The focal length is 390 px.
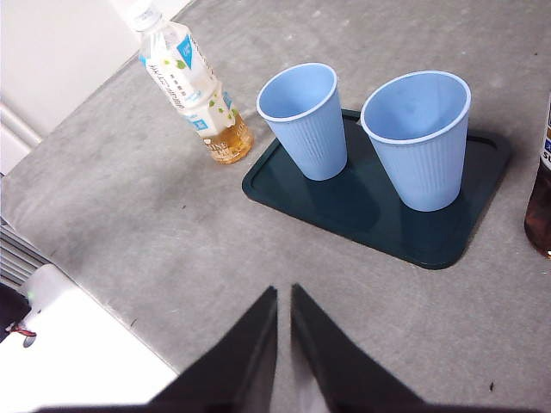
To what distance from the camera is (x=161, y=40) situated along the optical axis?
394mm

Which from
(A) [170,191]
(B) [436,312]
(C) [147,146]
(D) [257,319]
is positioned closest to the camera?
(D) [257,319]

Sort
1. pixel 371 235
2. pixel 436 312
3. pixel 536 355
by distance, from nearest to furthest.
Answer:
pixel 536 355
pixel 436 312
pixel 371 235

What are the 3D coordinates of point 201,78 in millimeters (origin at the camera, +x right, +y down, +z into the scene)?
(-90, -140, 431)

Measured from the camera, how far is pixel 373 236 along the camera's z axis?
14.78 inches

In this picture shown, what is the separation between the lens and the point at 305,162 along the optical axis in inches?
16.49

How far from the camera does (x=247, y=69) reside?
0.664 meters

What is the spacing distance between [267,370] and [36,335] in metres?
0.489

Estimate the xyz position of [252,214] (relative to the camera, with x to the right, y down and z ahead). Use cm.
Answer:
(-3.5, 1.1, 45.9)

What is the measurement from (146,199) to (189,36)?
0.242 m

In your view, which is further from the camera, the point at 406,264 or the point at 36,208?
the point at 36,208

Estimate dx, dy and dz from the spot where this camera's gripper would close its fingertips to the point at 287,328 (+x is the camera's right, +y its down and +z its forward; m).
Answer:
(0.004, 0.084, 0.234)

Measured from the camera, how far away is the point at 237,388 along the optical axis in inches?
2.76

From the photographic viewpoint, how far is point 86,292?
0.488 m

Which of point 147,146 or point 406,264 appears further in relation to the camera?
point 147,146

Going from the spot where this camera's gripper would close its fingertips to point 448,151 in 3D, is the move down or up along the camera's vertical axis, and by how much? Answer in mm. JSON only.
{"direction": "up", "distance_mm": 72}

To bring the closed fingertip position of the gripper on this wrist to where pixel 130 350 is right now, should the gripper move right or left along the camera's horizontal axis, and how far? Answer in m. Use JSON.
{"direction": "left", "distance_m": 0.159}

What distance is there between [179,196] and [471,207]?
0.358 metres

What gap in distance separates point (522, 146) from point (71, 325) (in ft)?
1.730

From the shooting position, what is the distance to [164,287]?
1.449ft

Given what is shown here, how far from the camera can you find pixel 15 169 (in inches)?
30.39

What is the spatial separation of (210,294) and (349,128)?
0.846ft

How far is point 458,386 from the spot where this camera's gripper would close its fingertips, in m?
0.227

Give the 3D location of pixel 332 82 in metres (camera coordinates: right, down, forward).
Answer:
(0.049, -0.121, 0.382)

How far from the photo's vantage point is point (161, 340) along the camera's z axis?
15.78 inches

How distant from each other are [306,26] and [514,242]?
0.509 meters

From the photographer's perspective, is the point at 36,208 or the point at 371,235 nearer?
the point at 371,235
